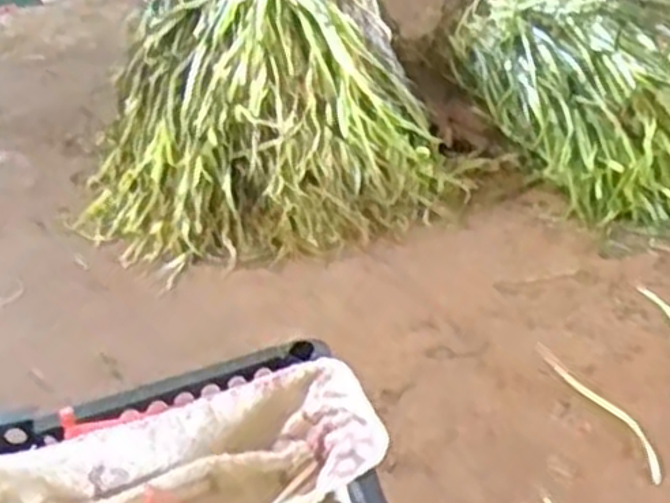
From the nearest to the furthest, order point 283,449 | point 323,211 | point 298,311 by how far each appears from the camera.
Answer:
point 283,449 < point 298,311 < point 323,211

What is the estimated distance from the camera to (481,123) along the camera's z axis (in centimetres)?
179.0

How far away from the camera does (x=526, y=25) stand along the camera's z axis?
1707 mm

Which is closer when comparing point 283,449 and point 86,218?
point 283,449

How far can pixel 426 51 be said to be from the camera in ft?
6.653

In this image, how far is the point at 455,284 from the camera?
139.7cm

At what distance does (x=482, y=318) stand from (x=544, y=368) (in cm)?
13.3

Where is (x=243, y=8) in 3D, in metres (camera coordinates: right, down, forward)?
(-0.151, -0.398, 1.623)

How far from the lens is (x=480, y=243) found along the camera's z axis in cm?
148.8

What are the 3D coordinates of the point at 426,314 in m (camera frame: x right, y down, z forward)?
(0.125, 0.085, 1.355)

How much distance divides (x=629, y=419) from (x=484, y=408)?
16.5cm

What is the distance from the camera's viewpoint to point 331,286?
1.417 meters

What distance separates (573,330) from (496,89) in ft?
2.038

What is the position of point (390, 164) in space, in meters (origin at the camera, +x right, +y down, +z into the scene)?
(0.089, -0.141, 1.603)

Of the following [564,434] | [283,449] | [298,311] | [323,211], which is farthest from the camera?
[323,211]

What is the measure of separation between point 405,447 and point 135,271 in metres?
0.580

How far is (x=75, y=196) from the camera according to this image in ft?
5.469

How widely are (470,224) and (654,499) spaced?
1.979 ft

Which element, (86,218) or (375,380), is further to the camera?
(86,218)

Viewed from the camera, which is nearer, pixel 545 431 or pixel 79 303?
pixel 545 431

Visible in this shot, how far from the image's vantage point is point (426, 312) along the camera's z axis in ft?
4.451

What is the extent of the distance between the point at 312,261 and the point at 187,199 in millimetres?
240

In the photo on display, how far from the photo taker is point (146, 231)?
1577 millimetres
